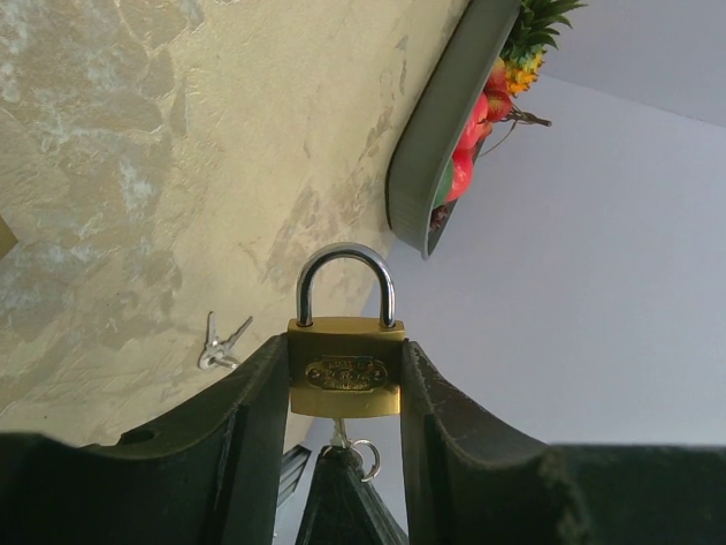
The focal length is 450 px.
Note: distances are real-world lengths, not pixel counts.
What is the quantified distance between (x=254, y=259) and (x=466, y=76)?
1.099 feet

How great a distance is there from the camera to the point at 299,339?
0.457ft

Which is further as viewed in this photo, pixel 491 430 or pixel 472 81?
pixel 472 81

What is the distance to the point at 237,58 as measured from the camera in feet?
0.662

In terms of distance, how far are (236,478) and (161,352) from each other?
0.598 feet

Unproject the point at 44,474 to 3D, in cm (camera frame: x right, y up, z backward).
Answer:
(-2.6, -1.7, -3.7)

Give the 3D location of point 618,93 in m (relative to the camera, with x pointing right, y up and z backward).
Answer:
(0.408, 0.285, -0.706)

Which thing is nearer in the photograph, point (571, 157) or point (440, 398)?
point (440, 398)

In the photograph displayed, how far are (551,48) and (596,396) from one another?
534 millimetres

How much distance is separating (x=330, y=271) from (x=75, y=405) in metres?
0.291

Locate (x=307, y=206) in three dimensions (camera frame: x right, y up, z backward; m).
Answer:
(-0.042, 0.050, -0.343)

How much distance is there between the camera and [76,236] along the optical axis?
0.161 meters

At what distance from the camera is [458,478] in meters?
0.052

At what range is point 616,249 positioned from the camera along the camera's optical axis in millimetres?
691

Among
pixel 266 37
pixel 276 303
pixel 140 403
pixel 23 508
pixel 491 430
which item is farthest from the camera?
pixel 276 303

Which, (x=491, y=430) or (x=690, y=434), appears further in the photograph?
(x=690, y=434)

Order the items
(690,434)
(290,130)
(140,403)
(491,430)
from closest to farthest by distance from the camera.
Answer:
(491,430) → (140,403) → (290,130) → (690,434)

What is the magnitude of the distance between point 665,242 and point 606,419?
11.23 inches

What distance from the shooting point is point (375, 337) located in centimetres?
13.9

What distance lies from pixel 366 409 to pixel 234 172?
14.8 centimetres

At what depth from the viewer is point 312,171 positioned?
0.325 metres

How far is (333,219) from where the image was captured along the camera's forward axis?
1.329 ft

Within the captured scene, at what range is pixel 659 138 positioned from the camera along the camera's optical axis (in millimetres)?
701
